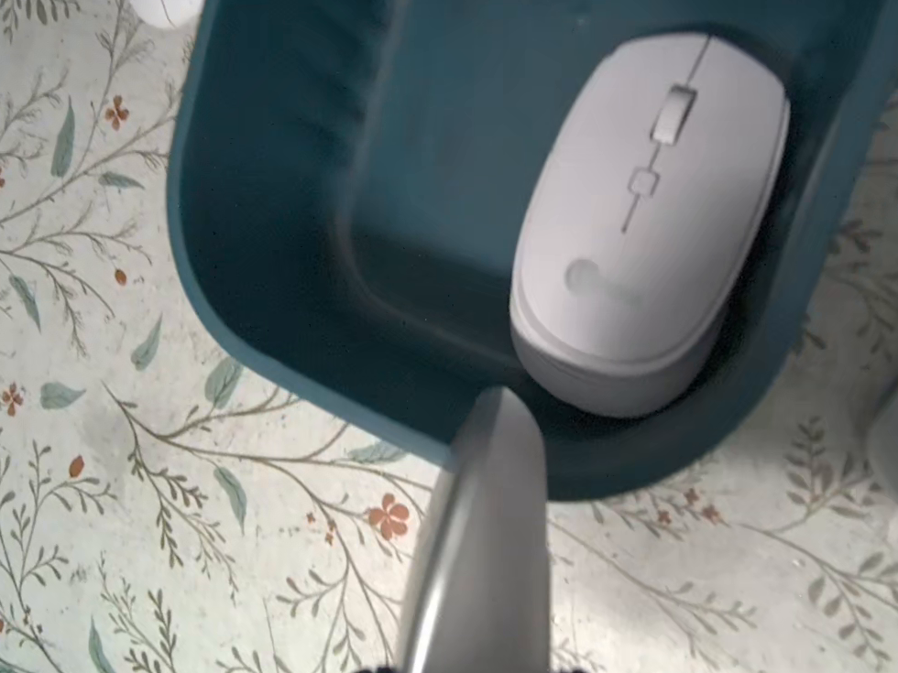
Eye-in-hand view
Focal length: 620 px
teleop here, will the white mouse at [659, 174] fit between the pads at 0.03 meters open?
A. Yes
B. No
B
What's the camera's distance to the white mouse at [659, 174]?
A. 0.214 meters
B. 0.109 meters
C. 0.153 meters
C
